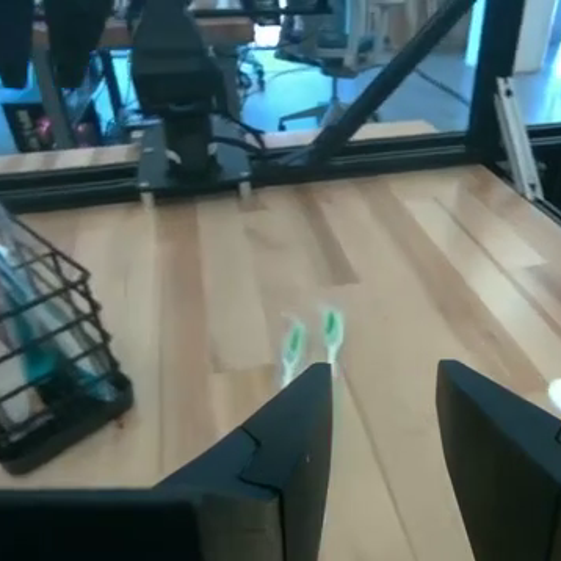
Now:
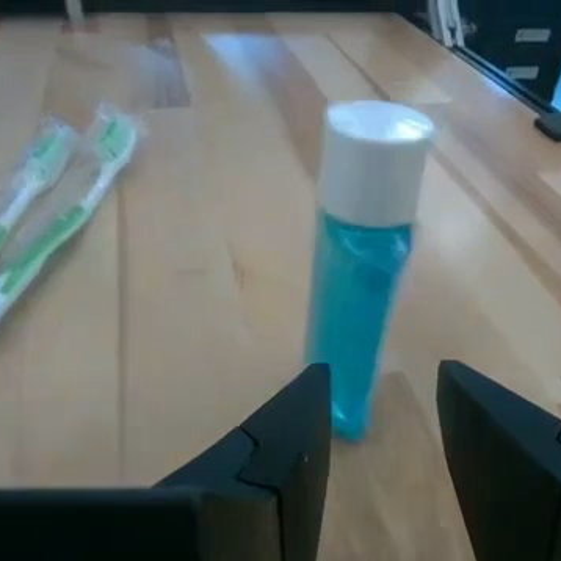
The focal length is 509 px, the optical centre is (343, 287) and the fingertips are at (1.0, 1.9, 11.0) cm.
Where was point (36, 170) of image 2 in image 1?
[293, 356]
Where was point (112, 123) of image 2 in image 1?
[329, 318]
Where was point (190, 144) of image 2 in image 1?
[371, 318]
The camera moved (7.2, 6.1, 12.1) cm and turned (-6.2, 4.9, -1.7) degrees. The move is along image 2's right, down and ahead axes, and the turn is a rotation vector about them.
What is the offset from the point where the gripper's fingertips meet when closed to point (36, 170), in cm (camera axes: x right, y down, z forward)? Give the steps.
Same point in image 1: (293, 356)
Lens distortion: small
Corrected for the turn = (293, 356) rotated by (6.2, -4.9, 1.7) degrees = (248, 299)
Disparity in x = 248 - 36 = 212 px
Pixels from centre = 248 - 343 = -95 px
Depth = (focal length · move right - pixels from centre · move ahead) / disparity = (509 · 7.2 - (-95) · 12.1) / 212 = (3664.8 - (-1149.5)) / 212 = 4814.3 / 212 = 22.7 cm
Right of the camera = (x - centre x) · depth / focal length = (36 - 343) · 22.7 / 509 = -13.7 cm
Down from the camera = (y - centre y) · depth / focal length = (170 - 287) · 22.7 / 509 = -5.2 cm
From the fingertips = (right, down, depth) - fingertips = (-13.7, -5.2, 22.7) - (1.0, 1.9, 11.0) = (-14.7, -7.1, 11.7) cm
Would the fingertips close on that exact spot? no
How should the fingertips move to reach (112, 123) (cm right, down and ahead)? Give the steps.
Same point in image 1: (329, 318)
Lens distortion: small
Corrected for the turn = (329, 318) rotated by (6.2, -4.9, 1.7) degrees = (285, 262)
Disparity in x = 285 - 112 = 173 px
Pixels from centre = 285 - 343 = -58 px
Depth = (focal length · move right - pixels from centre · move ahead) / disparity = (509 · 7.2 - (-58) · 12.1) / 173 = (3664.8 - (-701.8)) / 173 = 4366.6 / 173 = 25.2 cm
Right of the camera ≈ -11.6 cm
Down from the camera ≈ -8.2 cm
From the fingertips = (right, down, depth) - fingertips = (-11.6, -8.2, 25.2) - (1.0, 1.9, 11.0) = (-12.6, -10.1, 14.2) cm
Would the fingertips close on that exact spot? no
